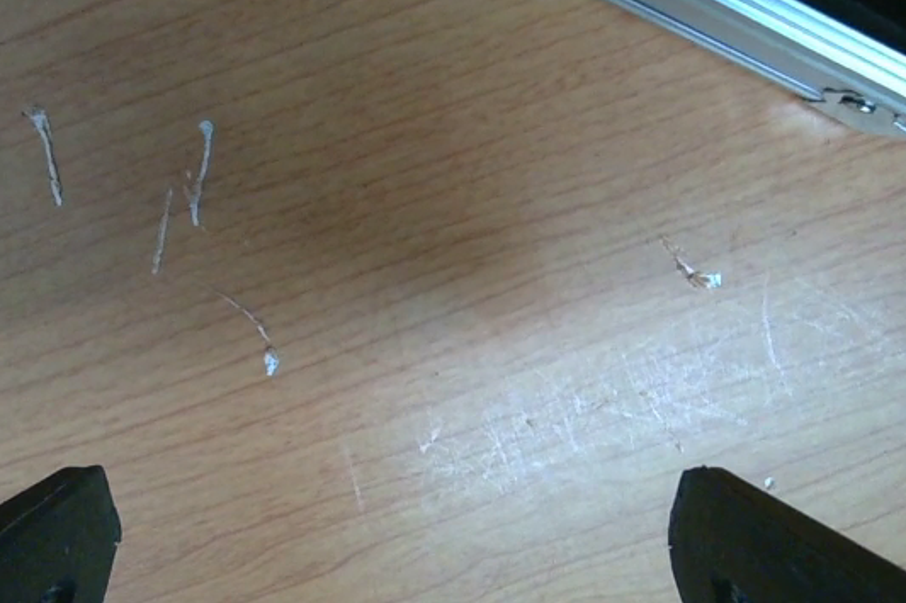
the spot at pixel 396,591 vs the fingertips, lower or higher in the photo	lower
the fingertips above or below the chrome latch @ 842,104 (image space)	below
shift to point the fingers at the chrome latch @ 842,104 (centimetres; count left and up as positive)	(-8, +5)
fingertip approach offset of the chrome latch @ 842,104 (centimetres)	4
